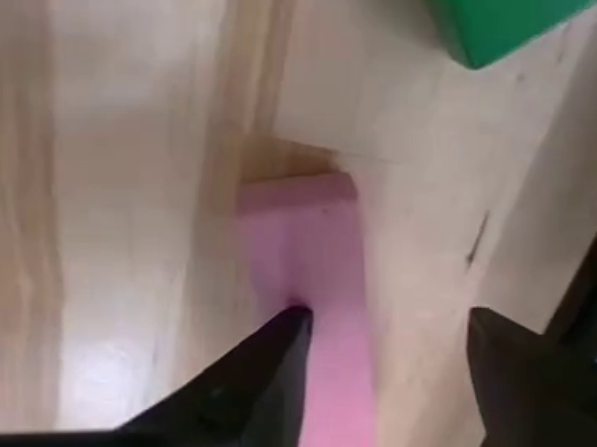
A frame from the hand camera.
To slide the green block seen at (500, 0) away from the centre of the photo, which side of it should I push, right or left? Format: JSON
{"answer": "left"}

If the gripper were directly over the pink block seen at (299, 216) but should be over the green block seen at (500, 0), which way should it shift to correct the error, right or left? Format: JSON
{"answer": "right"}

